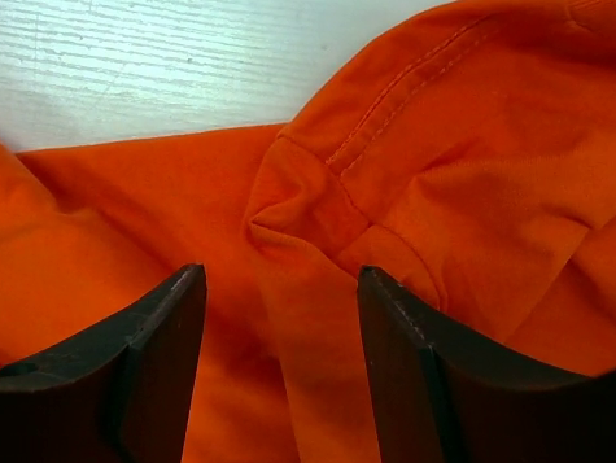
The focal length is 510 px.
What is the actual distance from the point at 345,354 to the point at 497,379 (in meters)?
0.098

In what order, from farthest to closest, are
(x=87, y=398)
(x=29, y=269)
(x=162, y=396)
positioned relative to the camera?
(x=29, y=269)
(x=162, y=396)
(x=87, y=398)

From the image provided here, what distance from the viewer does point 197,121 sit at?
18.1 cm

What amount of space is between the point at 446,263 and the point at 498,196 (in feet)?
0.086

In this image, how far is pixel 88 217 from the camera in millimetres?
166

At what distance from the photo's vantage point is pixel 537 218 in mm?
157

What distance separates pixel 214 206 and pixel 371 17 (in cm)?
8.7

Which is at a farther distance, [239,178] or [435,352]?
[239,178]

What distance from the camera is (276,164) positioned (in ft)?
0.533

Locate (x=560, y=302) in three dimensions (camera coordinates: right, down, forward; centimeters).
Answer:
(8.7, 2.4, 18.2)

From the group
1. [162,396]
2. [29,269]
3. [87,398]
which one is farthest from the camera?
[29,269]

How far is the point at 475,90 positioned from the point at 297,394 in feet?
0.380

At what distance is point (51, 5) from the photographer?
175 millimetres

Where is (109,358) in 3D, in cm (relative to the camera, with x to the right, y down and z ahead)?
(-3.1, 2.0, 7.8)

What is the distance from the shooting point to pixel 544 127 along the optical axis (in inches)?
6.51

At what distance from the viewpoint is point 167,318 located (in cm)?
10.5

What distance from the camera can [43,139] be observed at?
18.0 centimetres

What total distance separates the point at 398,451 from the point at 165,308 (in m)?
0.054

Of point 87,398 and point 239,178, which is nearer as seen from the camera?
point 87,398

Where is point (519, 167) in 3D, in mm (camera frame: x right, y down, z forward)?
(63, -19, 156)

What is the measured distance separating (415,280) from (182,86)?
10.5 cm

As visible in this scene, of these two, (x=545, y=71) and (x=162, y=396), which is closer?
(x=162, y=396)

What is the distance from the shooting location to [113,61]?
0.178 metres
